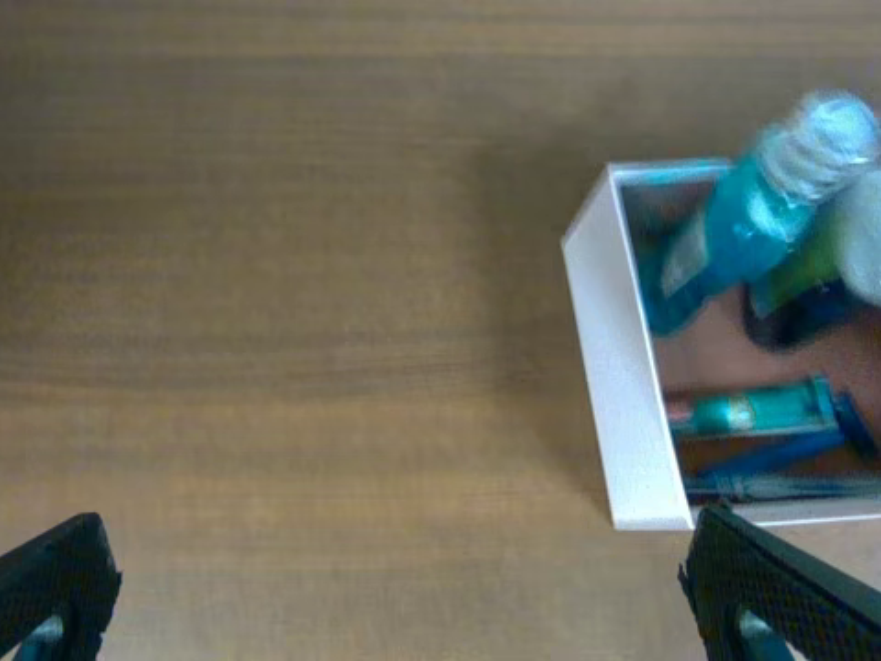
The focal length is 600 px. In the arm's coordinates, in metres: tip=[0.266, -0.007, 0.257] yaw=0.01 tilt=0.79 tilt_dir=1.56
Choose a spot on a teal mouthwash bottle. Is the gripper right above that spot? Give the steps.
Teal mouthwash bottle: at (817, 149)
Where the gripper would land: (391, 542)
Offset right in the picture: about 0.173 m
Offset up in the picture: about 0.153 m
Picture right, in the arm's axes = (cos(yaw), sin(yaw)) = (cos(0.01), sin(0.01)) = (1.000, 0.010)
Picture up, in the arm's axes = (-sin(yaw), cos(yaw)) = (-0.010, 1.000)
Move = offset right * picture right + offset up * picture up = 0.173 * (1.000, 0.010) + 0.153 * (-0.010, 1.000) = (0.171, 0.155) m
Goal = tip + move = (0.266, -0.007) + (0.171, 0.155) = (0.437, 0.148) m
Length of the move = sqrt(0.171^2 + 0.155^2) = 0.231 m
Lined up (within 0.02 m)? 0.231 >= 0.02, so no
